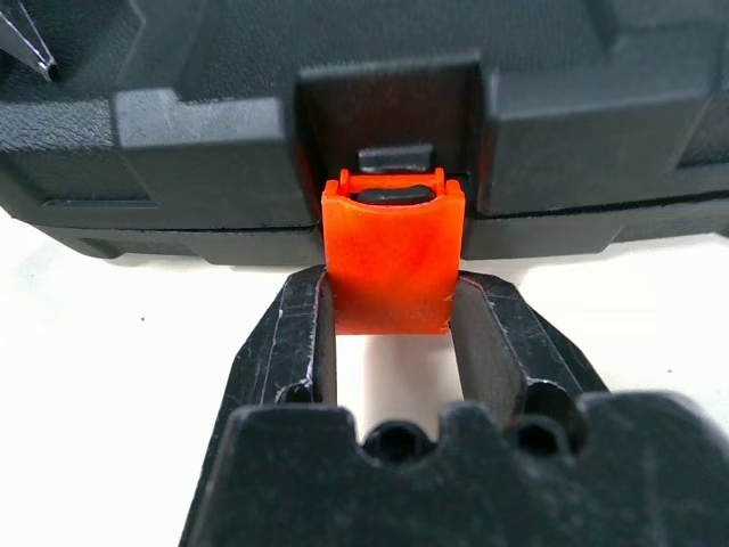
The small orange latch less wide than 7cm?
yes

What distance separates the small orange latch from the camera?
9.4cm

